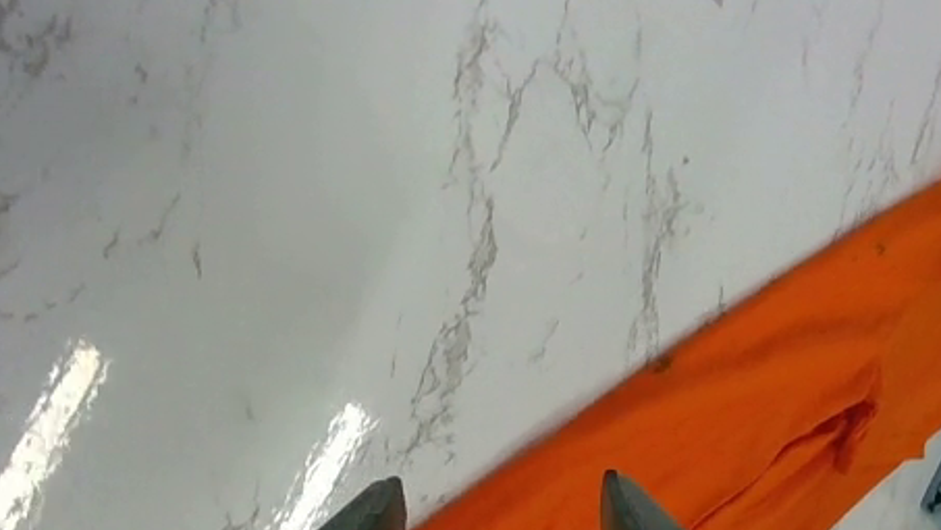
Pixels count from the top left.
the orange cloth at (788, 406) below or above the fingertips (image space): above
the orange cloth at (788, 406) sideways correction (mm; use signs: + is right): 152
